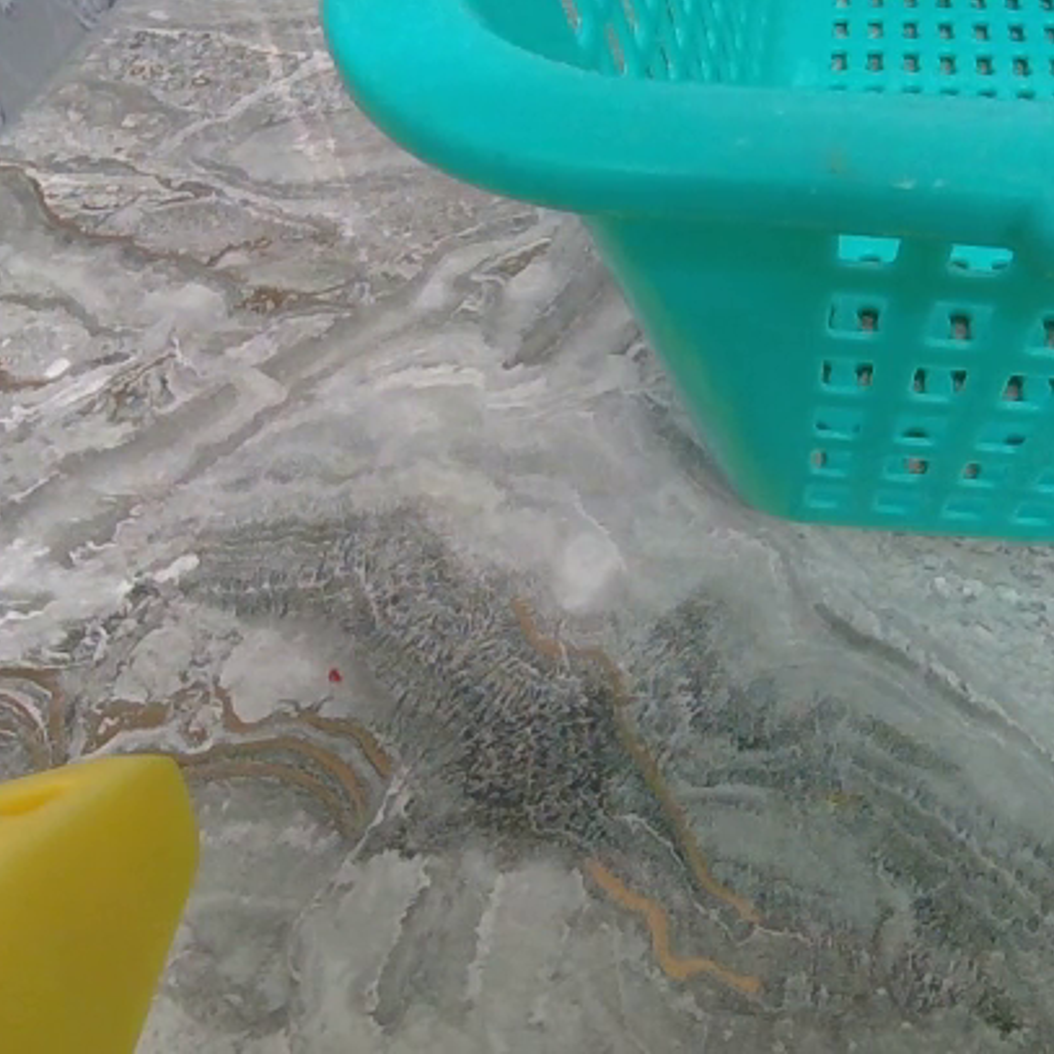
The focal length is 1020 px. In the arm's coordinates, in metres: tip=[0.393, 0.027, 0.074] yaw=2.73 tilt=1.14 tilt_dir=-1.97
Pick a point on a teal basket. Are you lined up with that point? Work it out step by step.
Teal basket: at (1024, 167)
Going straight down, the gripper lands at: (706, 963)
Offset right in the image ≈ 0.026 m
Offset up in the image ≈ 0.029 m
Image right, in the arm's axes = (cos(yaw), sin(yaw)) = (cos(2.73), sin(2.73)) = (-0.916, 0.400)
Image up, in the arm's axes = (-sin(yaw), cos(yaw)) = (-0.400, -0.916)
Move = offset right * image right + offset up * image up = 0.026 * (-0.916, 0.400) + 0.029 * (-0.400, -0.916) = (-0.035, -0.016) m
Goal = tip + move = (0.393, 0.027) + (-0.035, -0.016) = (0.358, 0.011) m
Length of the move = sqrt((-0.035)^2 + (-0.016)^2) = 0.038 m
Lined up (within 0.02 m)? 0.038 >= 0.02, so no
